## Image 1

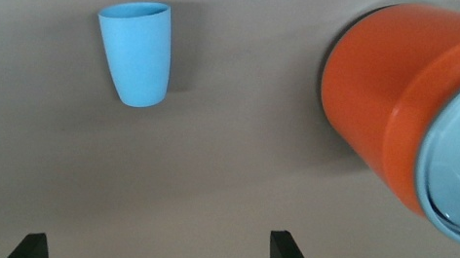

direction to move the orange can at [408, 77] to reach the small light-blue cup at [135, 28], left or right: left
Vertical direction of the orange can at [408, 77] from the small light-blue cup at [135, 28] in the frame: down
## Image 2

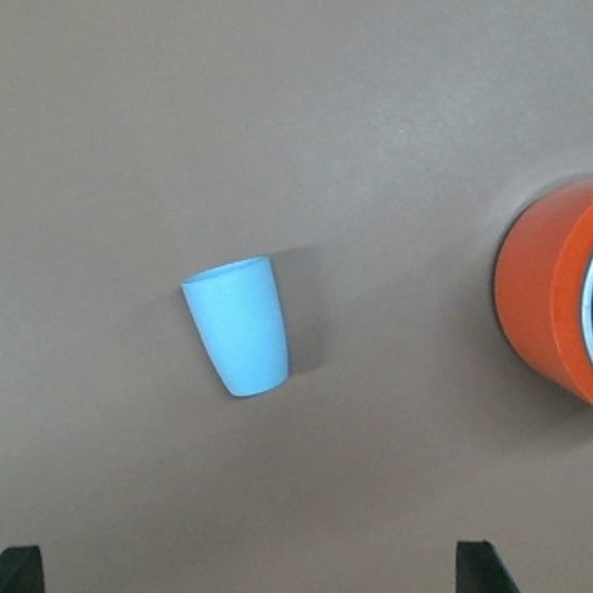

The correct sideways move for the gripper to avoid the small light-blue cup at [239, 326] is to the right.
